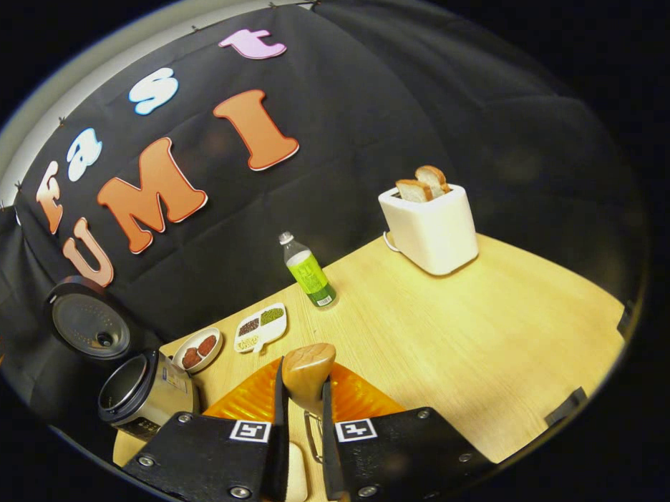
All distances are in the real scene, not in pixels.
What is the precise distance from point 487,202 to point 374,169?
0.44 m

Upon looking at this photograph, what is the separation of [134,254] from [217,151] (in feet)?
1.67

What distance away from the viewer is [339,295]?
0.55m

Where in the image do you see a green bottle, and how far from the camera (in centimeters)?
(309, 271), 48.2 centimeters

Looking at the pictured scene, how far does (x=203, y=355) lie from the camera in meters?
0.50

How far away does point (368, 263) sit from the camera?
632mm

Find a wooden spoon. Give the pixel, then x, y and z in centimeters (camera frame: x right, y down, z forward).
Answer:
(309, 367), at (-1.1, 6.6, 10.1)

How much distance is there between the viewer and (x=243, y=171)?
60.9cm

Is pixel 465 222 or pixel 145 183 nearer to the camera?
pixel 465 222

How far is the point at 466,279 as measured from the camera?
0.38 m

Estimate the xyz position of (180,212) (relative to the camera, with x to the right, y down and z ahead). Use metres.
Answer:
(-0.479, -0.146, 0.593)

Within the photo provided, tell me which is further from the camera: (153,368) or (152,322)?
(152,322)

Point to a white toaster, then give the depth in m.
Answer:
[430, 224], 0.373 m

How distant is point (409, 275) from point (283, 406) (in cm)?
44.5

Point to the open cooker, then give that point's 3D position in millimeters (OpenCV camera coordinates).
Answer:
[141, 392], at (-310, 271, 201)

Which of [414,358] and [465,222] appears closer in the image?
[414,358]

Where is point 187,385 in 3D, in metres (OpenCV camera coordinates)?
(-0.295, 0.321, 0.323)

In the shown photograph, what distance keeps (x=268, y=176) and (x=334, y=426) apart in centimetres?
68.9

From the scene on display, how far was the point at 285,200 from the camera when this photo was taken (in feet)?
2.21

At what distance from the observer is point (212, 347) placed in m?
0.52

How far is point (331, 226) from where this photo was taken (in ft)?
2.42
